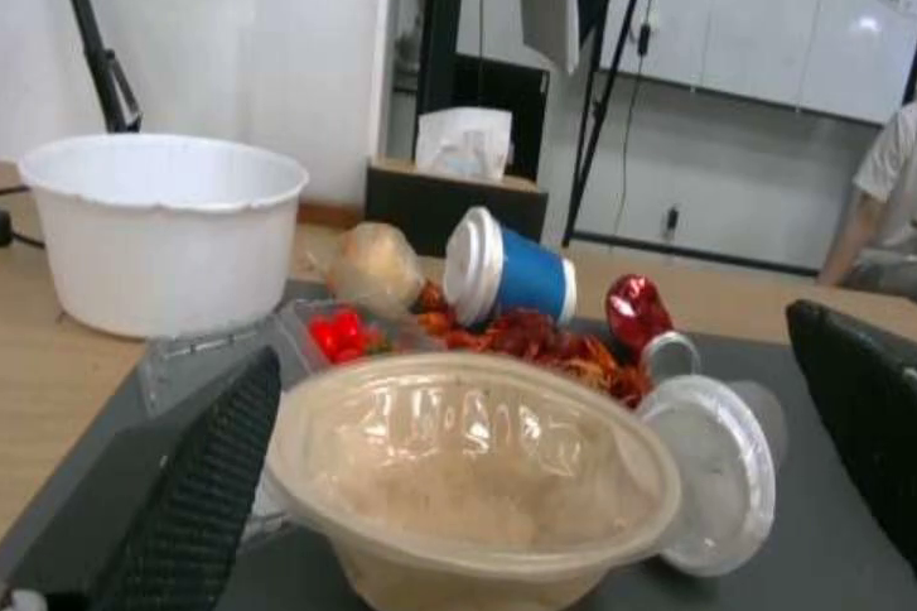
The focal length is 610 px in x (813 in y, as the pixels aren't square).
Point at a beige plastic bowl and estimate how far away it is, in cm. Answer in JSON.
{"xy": [478, 486], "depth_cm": 33.6}
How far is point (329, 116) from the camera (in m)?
0.748
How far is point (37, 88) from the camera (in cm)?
73.1
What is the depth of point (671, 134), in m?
2.887
